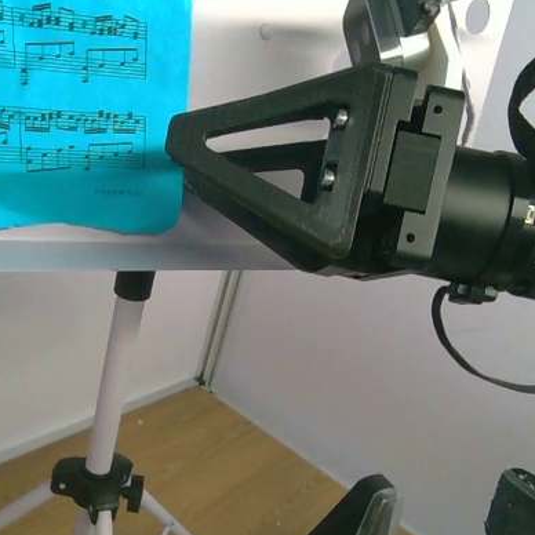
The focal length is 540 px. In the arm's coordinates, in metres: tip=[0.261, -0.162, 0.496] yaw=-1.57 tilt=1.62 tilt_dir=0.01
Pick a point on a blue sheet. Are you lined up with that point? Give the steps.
Blue sheet: at (65, 97)
Where the gripper would land, going straight down: below the image
Offset right in the image ≈ -0.086 m
Offset up in the image ≈ 0.182 m
Image right, in the arm's axes = (cos(yaw), sin(yaw)) = (cos(-1.57), sin(-1.57)) = (0.001, -1.000)
Image up, in the arm's axes = (-sin(yaw), cos(yaw)) = (1.000, 0.001)
Move = offset right × image right + offset up × image up = -0.086 × (0.001, -1.000) + 0.182 × (1.000, 0.001) = (0.182, 0.086) m
Goal = tip + move = (0.261, -0.162) + (0.182, 0.086) = (0.443, -0.076) m
Distance to move = √(0.182² + 0.086²) = 0.201 m
Lined up (within 0.02 m)? 0.201 ≥ 0.02, so no
